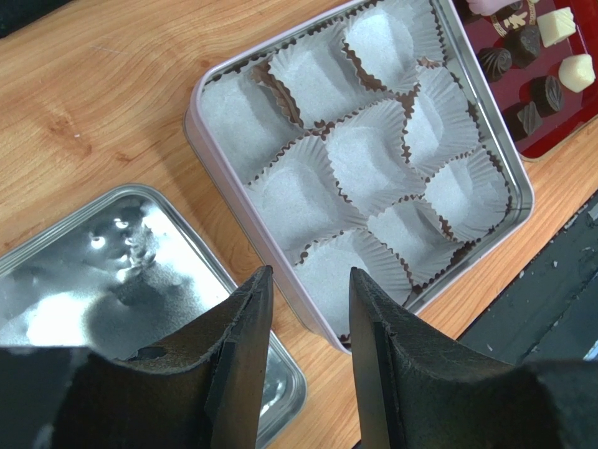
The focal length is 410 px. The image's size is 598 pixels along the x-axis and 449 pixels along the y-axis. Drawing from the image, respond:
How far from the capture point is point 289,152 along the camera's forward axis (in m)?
0.247

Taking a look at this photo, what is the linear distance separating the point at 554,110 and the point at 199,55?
11.76 inches

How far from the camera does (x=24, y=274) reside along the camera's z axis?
0.224 meters

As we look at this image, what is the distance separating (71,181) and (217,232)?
8.7 cm

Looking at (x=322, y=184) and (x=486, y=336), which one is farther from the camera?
(x=486, y=336)

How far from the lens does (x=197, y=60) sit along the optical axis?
0.842 feet

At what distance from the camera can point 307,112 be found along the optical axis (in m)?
0.271

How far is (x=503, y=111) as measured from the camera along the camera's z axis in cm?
34.4

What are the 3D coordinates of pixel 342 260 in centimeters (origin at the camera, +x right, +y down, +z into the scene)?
(3.1, 2.5, 28.5)

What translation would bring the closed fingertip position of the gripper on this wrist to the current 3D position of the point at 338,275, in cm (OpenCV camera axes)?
(2.3, 1.6, 13.3)

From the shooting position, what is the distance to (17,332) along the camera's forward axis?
0.730 ft

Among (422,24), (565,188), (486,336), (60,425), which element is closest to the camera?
(60,425)

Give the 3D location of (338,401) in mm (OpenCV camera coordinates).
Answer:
(29, 129, 292)

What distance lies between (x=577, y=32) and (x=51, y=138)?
44.5 centimetres

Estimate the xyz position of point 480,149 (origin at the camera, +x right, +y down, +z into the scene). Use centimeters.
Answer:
(13.6, -5.6, 29.7)

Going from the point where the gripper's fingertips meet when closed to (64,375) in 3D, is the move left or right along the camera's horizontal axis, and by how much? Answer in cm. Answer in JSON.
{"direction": "left", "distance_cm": 2.3}

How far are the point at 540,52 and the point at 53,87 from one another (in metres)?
0.367

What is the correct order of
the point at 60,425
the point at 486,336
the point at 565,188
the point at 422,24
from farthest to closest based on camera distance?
the point at 565,188, the point at 486,336, the point at 422,24, the point at 60,425

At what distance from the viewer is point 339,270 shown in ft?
0.930

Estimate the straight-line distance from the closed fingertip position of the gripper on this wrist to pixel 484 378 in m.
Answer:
0.111

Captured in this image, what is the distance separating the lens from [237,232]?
0.266 meters

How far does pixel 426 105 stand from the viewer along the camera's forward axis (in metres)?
0.292

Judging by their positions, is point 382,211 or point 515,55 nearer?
point 382,211

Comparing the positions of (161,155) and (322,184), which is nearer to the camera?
(161,155)

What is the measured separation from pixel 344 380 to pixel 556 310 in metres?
0.222

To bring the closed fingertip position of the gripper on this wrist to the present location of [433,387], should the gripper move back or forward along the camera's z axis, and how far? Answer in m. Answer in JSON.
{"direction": "back", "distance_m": 0.105}

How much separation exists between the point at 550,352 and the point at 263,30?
0.368 meters
